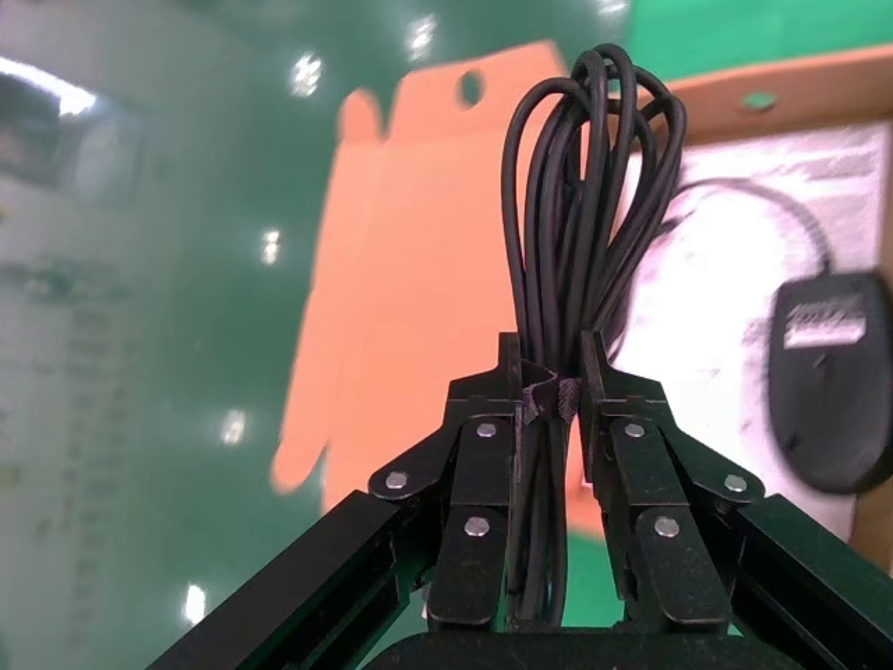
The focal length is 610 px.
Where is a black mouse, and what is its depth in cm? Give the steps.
Position in the image: (839, 390)
Endpoints: (834, 273), (846, 494)
Span in the image = √((846 - 834)² + (494 - 273)²) = 221 px
True span ≈ 9.9 cm
Depth = focal length · true span / span in the image = 610 · 9.9 / 221 = 27.3 cm
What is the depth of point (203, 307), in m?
0.700
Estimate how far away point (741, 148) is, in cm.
32.3
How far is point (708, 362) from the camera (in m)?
0.320
